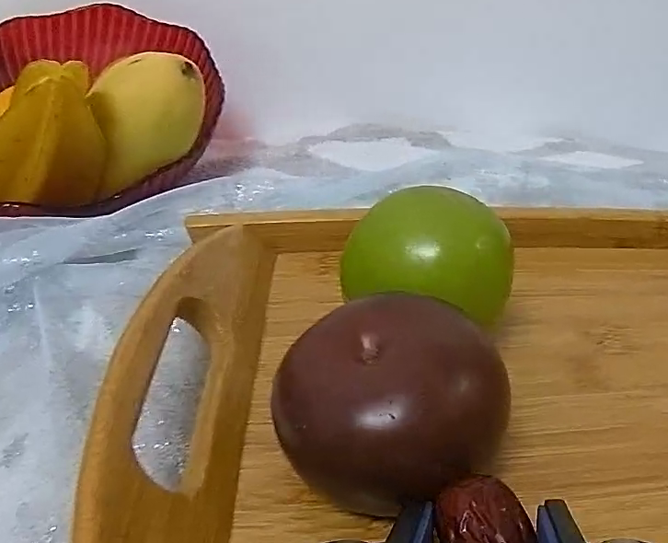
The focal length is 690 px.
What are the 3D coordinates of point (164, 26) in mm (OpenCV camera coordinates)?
(-138, -189, 502)

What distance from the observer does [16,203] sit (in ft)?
1.235

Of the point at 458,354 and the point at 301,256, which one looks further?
the point at 301,256

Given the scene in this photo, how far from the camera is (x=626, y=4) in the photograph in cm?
53.9

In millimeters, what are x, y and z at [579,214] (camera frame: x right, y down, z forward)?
(115, -28, 310)

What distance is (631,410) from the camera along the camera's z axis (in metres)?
0.211

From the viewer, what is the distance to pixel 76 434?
0.738ft

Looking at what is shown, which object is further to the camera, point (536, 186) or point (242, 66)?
point (242, 66)

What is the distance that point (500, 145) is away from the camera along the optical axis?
0.554 metres

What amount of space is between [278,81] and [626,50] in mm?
310

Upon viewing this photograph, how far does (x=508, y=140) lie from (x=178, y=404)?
0.435 metres

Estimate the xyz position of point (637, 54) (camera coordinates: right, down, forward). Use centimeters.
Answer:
(26.4, -20.5, 56.0)

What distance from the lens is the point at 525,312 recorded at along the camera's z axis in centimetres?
26.6

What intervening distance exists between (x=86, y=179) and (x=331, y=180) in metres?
0.154

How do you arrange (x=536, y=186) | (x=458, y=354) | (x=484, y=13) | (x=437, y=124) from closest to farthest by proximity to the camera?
(x=458, y=354) < (x=536, y=186) < (x=484, y=13) < (x=437, y=124)

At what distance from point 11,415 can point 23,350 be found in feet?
0.137

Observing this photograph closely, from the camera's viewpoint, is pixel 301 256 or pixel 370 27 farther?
pixel 370 27

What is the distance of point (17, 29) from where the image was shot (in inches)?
18.56

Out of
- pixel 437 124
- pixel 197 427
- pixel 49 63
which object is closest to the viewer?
pixel 197 427

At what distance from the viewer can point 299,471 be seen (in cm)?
17.3

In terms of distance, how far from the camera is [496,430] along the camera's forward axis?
0.562 ft

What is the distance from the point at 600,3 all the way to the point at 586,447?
1.562 feet

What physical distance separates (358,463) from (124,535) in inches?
2.38
